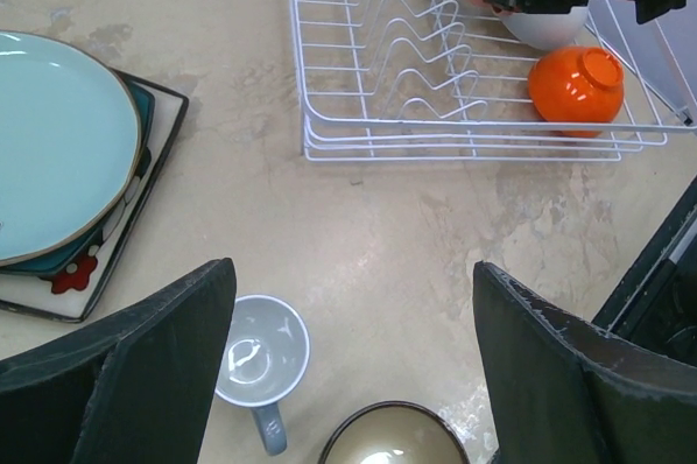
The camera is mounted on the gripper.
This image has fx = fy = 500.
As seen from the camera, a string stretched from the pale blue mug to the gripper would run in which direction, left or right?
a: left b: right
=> b
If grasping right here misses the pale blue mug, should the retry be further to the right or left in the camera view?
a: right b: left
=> b
